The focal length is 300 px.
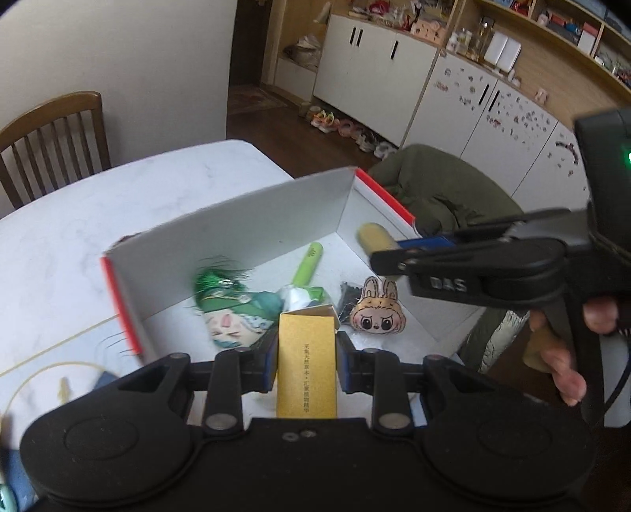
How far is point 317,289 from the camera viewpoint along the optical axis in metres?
0.283

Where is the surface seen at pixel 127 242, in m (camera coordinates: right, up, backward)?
(-0.144, 0.021, -0.199)

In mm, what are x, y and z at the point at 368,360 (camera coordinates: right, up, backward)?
(22, -34, -104)

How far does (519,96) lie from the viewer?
1074 mm

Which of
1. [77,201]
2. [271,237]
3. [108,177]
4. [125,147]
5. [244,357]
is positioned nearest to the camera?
[244,357]

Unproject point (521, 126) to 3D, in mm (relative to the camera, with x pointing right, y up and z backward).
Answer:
(1150, 775, -1150)

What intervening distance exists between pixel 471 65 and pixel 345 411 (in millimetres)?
1834

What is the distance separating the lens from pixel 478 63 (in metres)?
1.266

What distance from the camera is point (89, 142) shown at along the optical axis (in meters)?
0.749

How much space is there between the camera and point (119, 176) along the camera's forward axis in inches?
15.78

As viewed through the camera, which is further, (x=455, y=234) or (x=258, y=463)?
(x=455, y=234)

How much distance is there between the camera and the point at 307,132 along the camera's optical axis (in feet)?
7.095

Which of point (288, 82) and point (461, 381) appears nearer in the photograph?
point (461, 381)

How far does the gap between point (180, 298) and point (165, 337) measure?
0.151 feet

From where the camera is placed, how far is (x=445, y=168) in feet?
2.007

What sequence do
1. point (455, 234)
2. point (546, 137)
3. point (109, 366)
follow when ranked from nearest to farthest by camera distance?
point (455, 234), point (109, 366), point (546, 137)

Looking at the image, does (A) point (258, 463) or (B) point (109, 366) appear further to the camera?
(B) point (109, 366)

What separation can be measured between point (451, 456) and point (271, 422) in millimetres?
40

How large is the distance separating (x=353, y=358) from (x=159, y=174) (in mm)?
449

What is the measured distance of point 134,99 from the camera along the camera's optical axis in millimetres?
830

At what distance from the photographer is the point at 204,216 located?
0.240m

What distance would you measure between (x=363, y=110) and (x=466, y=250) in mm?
2213

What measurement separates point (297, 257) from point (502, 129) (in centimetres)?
160.5
